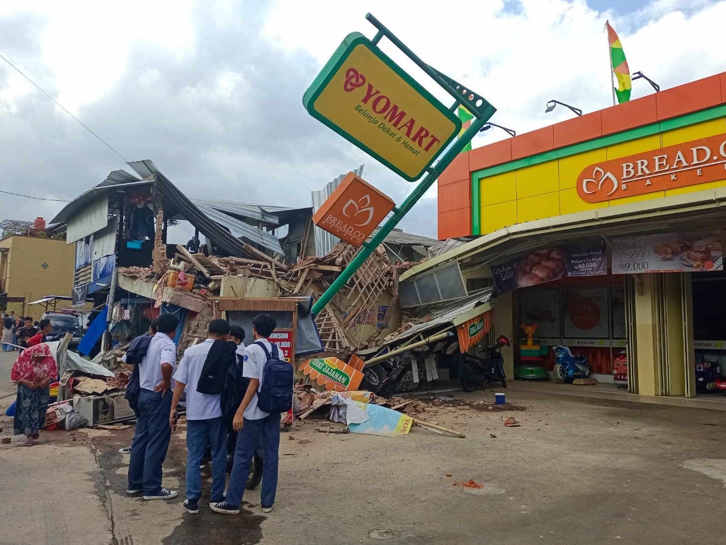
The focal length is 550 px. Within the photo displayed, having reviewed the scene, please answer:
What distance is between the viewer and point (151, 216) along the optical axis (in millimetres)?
18042

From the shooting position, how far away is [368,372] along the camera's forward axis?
12.8 metres

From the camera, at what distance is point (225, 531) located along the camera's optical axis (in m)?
4.47

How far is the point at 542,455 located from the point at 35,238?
43150 mm

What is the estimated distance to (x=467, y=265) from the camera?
14.9 metres

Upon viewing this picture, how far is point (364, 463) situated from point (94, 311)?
15.3 metres

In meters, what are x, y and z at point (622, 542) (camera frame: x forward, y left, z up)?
(4.25, -2.02, -2.10)

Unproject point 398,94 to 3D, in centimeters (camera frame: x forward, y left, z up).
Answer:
(867, -57, 282)

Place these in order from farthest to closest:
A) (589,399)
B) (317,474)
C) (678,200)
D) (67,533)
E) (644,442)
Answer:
(589,399) > (678,200) > (644,442) > (317,474) > (67,533)

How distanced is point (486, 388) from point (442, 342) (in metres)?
2.11

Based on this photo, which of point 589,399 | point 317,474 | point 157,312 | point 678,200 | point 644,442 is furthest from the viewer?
point 157,312

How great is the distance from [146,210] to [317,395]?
10928 millimetres

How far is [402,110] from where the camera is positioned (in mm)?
8818

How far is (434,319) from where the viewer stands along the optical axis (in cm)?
1376

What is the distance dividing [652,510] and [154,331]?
517cm

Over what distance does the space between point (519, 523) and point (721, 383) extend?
10915mm

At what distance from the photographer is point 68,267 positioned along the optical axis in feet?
140

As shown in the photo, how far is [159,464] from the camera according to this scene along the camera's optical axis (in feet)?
17.4

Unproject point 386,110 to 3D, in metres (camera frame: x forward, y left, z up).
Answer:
(8.71, -0.38, 2.58)

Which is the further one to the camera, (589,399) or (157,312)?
(157,312)

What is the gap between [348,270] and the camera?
437 inches

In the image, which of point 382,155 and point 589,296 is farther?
point 589,296
